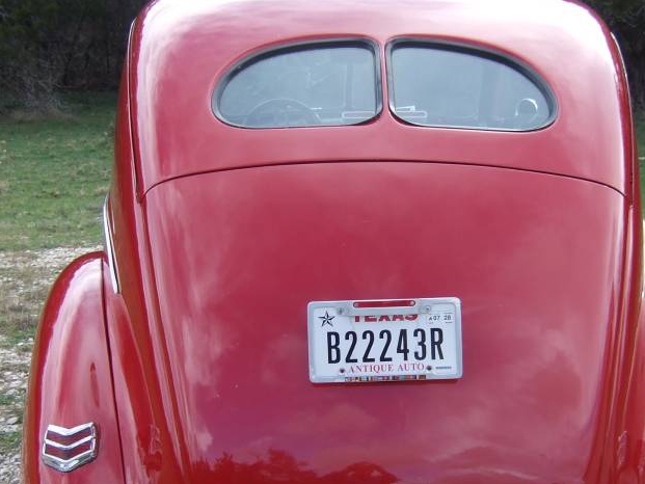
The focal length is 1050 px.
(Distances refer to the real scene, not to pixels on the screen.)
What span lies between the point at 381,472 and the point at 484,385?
35cm

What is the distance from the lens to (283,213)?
9.45 ft

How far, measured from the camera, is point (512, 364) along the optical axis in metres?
2.67

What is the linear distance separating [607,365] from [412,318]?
0.53m

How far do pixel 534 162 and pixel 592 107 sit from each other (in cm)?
35

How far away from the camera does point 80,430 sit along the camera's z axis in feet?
9.12

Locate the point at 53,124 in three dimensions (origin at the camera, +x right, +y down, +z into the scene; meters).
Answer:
(-5.02, -2.19, 19.57)

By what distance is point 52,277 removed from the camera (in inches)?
292

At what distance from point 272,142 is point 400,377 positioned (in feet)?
2.72

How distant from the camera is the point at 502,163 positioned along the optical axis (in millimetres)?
3014

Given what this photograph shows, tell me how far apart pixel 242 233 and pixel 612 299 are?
3.35 feet

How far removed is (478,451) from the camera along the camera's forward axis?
101 inches

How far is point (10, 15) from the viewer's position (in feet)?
66.8

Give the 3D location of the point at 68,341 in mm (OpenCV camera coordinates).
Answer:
(-747, 292, 3068)

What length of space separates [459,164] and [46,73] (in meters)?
20.0

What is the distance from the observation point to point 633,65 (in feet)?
60.4

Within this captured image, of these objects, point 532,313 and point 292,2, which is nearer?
point 532,313

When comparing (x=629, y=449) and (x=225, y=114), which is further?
(x=225, y=114)

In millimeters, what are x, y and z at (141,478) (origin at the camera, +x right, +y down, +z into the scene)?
(-458, 598, 2637)

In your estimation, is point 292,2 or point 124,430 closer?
point 124,430

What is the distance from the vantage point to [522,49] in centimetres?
337
